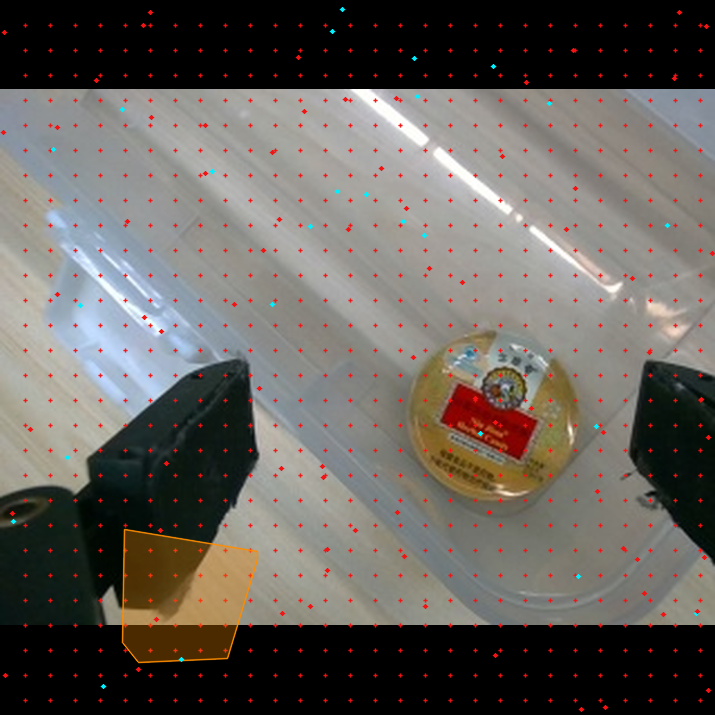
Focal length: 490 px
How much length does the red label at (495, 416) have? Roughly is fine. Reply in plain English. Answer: The actual length of the red label at (495, 416) is close to 35 millimetres.
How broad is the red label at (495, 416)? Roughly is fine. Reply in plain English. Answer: The red label at (495, 416) has a width of 15 millimetres.
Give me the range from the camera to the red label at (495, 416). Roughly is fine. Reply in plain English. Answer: The camera is separated from the red label at (495, 416) by 195 millimetres.
